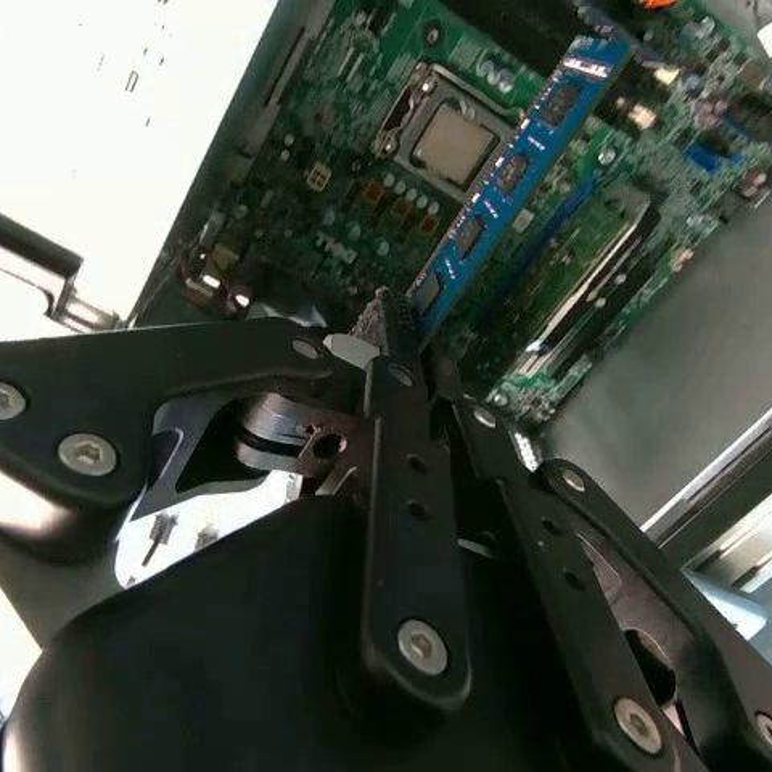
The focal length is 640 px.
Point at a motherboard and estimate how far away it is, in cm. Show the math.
Location: (409, 97)
Opposite edges: (277, 94), (701, 241)
Apparent span = √((701 - 277)² + (241 - 94)²) = 449 px
Physical span ≈ 25.3 cm
Depth = focal length × physical span / apparent span = 640 × 25.3 / 449 = 36.1 cm
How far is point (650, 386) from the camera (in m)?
0.356
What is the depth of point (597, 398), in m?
0.395
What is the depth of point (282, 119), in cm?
33.9
